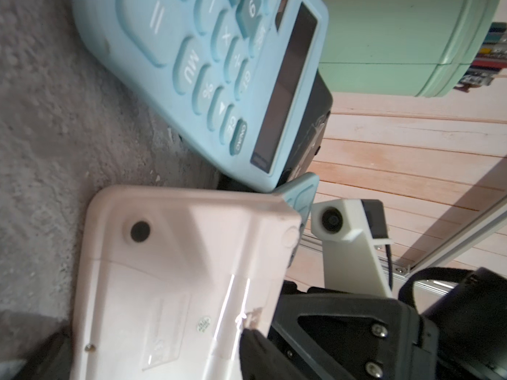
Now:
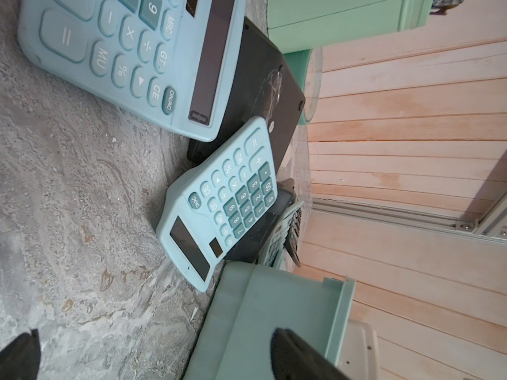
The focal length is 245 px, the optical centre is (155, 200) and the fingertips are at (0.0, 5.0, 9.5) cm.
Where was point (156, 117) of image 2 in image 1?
[221, 158]
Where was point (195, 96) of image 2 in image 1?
[261, 134]
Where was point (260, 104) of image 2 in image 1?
[302, 150]
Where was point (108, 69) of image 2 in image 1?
[192, 84]
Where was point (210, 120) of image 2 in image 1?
[272, 167]
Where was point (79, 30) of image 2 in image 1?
[173, 13]
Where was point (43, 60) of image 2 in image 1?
[114, 51]
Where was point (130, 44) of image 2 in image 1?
[222, 53]
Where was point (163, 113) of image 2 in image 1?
[229, 153]
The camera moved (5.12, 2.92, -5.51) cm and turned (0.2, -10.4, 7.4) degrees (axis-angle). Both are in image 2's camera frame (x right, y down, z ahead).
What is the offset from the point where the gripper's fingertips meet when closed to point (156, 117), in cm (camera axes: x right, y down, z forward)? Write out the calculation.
Same point in image 1: (221, 158)
Lens distortion: small
Corrected for the turn = (221, 158) rotated by (-0.2, 10.4, -7.4) degrees = (265, 144)
Parallax in x = 265 - 156 = 109 px
Pixels from centre = 265 - 155 = 110 px
Depth = (focal length * move right - pixels from centre * move ahead) / parallax = (245 * 5.12 - 110 * (-5.51)) / 109 = (1254.4 - (-606.1)) / 109 = 1860.5 / 109 = 17.1 cm
Right of the camera ≈ 0.1 cm
Down from the camera ≈ -5.4 cm
From the fingertips = (right, down, depth) - fingertips = (0.1, -5.4, 17.1) - (0.0, 5.0, 9.5) = (0.1, -10.4, 7.6) cm
Between the fingers? no
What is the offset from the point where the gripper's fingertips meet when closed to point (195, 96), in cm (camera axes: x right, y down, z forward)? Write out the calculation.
Same point in image 1: (261, 134)
Lens distortion: small
Corrected for the turn = (261, 134) rotated by (-0.2, 10.4, -7.4) degrees = (308, 111)
Parallax in x = 308 - 195 = 113 px
Pixels from centre = 308 - 155 = 153 px
Depth = (focal length * move right - pixels from centre * move ahead) / parallax = (245 * 5.12 - 153 * (-5.51)) / 113 = (1254.4 - (-843.03)) / 113 = 2097.43 / 113 = 18.6 cm
Right of the camera ≈ 3.1 cm
Down from the camera ≈ -7.4 cm
From the fingertips = (right, down, depth) - fingertips = (3.1, -7.4, 18.6) - (0.0, 5.0, 9.5) = (3.1, -12.4, 9.1) cm
Between the fingers? no
